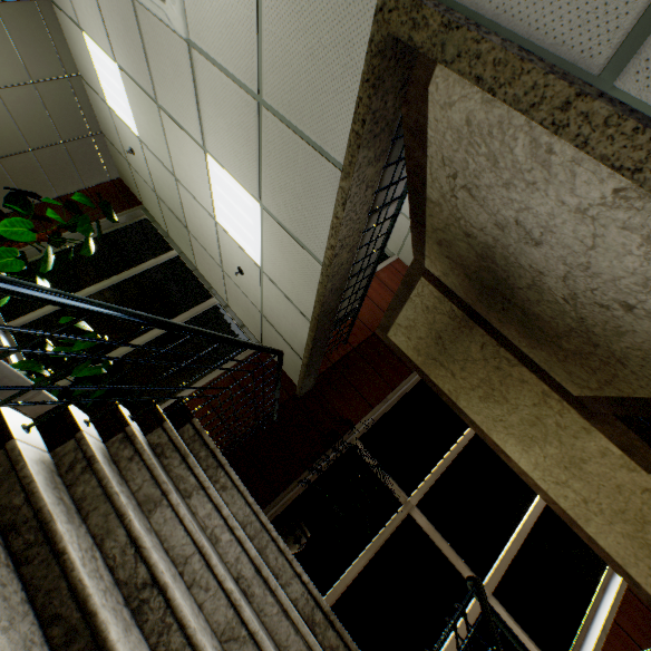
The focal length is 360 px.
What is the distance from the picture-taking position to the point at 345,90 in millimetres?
2017

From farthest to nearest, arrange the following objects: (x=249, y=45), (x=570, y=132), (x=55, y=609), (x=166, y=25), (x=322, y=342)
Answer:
1. (x=322, y=342)
2. (x=166, y=25)
3. (x=249, y=45)
4. (x=55, y=609)
5. (x=570, y=132)

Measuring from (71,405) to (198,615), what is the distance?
132cm

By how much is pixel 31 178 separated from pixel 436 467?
861 centimetres

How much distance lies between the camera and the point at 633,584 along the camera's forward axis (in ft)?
16.1

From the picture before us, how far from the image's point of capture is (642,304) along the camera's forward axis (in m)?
1.87

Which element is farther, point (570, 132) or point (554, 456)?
point (554, 456)

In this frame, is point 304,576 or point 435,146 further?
point 304,576

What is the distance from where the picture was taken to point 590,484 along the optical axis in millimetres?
4530

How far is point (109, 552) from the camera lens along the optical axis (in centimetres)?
178

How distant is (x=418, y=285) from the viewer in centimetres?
499

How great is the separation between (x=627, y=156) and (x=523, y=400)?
13.5ft

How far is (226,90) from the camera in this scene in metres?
2.92

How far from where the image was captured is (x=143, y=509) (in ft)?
6.98

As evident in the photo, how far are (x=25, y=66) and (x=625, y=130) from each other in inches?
303

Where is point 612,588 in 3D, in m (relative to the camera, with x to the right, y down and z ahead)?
(4.00, 3.64, 4.98)

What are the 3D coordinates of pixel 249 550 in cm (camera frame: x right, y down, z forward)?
(-48, 141, 232)

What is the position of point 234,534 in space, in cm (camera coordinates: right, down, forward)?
(-58, 135, 238)

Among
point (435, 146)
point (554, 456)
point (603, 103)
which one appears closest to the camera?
point (603, 103)

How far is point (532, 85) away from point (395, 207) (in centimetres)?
265

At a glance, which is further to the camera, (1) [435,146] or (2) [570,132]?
(1) [435,146]

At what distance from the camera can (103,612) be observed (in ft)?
4.75

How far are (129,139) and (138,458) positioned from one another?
17.8 feet
